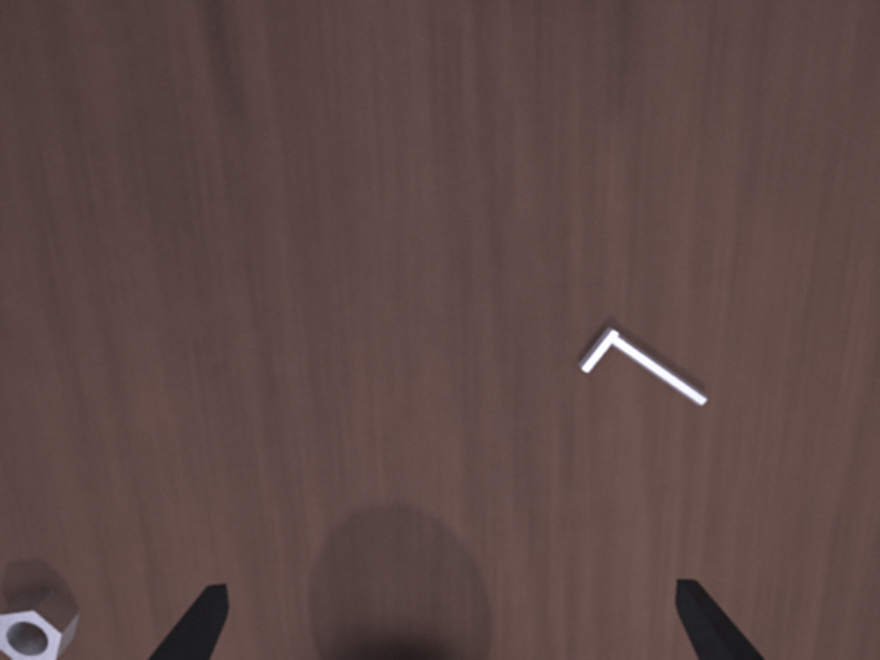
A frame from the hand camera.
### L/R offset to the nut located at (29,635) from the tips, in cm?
13.4cm to the left.

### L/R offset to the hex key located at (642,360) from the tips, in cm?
5.3cm to the right.

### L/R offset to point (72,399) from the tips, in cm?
11.0cm to the left.

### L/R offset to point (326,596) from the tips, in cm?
3.9cm to the left.

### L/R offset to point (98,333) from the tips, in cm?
9.9cm to the left.

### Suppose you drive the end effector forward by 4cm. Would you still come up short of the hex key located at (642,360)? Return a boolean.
True

